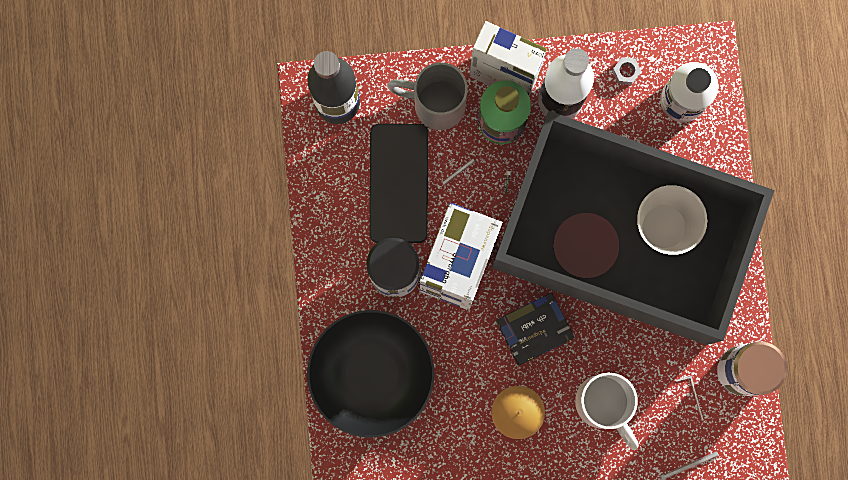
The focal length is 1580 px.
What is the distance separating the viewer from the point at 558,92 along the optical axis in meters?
1.96

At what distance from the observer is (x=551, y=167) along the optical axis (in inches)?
82.62

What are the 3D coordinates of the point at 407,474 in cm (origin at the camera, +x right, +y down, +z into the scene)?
(-2.2, 30.6, 205.6)

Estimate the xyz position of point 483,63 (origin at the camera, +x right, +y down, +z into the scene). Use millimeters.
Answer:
(76, -224, 2006)

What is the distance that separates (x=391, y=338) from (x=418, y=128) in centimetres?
28.2

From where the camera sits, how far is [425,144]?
209.7 centimetres

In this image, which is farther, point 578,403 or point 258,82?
point 258,82

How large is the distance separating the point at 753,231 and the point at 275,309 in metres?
1.24

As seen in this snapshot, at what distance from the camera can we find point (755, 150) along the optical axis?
118.80 inches

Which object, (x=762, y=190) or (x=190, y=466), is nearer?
(x=762, y=190)

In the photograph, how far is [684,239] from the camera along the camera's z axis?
206.9cm

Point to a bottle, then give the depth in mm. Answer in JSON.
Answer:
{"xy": [503, 112], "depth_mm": 1978}

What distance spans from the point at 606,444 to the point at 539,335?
16.9cm

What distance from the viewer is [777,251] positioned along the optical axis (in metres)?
3.00

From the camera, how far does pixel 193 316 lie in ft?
9.79

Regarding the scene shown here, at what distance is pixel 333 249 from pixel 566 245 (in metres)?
0.31

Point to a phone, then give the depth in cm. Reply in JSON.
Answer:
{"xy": [398, 182], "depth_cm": 209.2}

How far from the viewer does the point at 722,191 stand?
2.04 metres
